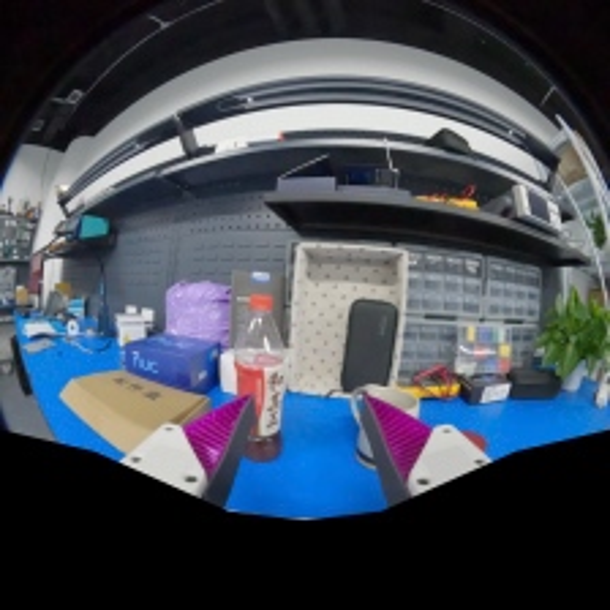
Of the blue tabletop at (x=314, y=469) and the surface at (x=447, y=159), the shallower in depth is the blue tabletop at (x=314, y=469).
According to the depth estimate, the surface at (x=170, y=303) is 631 millimeters from the camera.
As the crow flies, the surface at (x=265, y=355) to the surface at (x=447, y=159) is 704 millimeters.
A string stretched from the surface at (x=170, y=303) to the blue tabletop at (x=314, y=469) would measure 601 millimeters.
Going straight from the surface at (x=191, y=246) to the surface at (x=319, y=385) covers 751 millimeters.
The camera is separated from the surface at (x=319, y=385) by 564 millimeters.
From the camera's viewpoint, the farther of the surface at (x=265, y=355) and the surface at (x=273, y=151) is the surface at (x=273, y=151).
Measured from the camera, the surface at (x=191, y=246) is 893 millimeters away.
